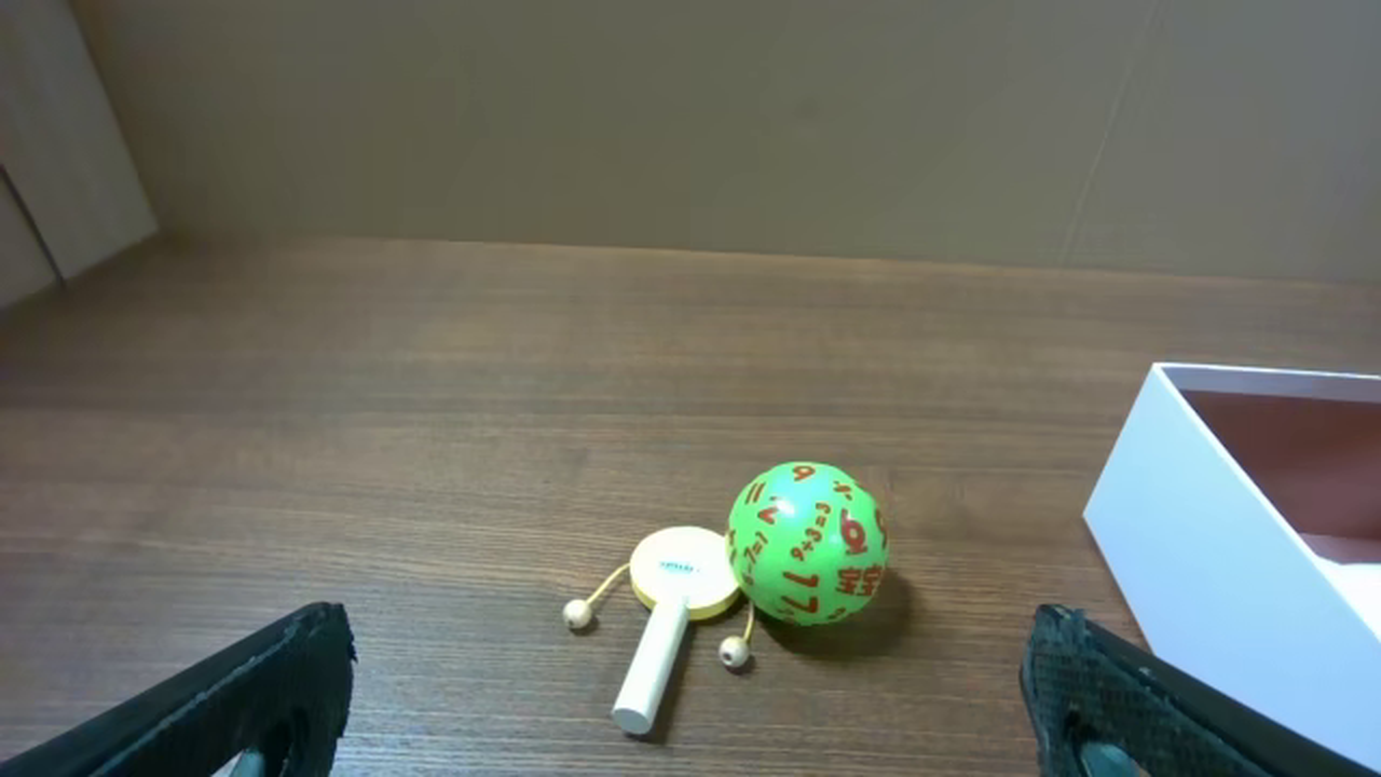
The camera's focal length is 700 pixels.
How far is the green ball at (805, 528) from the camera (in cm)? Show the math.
Physical span ≈ 6.2 cm
Edge pixels: (805, 462), (805, 624)
Span in the image = 624 - 462 = 162 px
Depth = focal length * physical span / span in the image = 700 * 6.2 / 162 = 26.8 cm
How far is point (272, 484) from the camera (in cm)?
36.8
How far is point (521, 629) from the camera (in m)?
0.295
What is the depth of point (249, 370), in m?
0.460
